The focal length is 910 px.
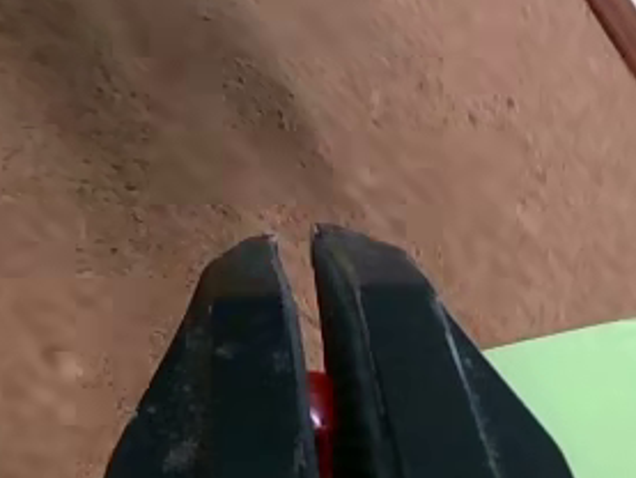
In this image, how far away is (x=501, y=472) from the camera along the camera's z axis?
0.068 metres

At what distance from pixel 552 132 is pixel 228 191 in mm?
96

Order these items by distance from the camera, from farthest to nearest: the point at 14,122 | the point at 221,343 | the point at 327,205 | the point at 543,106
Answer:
1. the point at 543,106
2. the point at 327,205
3. the point at 14,122
4. the point at 221,343

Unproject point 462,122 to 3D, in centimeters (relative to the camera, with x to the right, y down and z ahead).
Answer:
(3.3, -2.7, 21.0)

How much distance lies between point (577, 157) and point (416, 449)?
17.0cm

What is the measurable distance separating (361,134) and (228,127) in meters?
0.032

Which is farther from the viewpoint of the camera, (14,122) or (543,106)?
(543,106)

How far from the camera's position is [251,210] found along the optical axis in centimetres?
16.6

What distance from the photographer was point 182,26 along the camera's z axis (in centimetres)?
18.1

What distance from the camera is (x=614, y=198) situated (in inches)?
8.80

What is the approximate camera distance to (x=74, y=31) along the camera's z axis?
16.6 centimetres

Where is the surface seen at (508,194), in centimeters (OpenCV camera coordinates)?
(4.1, -1.0, 20.4)

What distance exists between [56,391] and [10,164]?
0.130 feet

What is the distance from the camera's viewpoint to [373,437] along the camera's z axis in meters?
0.070

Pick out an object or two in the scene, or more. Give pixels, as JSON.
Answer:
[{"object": "red pushpin", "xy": [320, 414]}]

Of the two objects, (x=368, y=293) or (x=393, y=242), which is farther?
(x=393, y=242)

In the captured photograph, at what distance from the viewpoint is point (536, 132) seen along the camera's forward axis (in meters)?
0.222

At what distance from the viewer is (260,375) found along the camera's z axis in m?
0.072
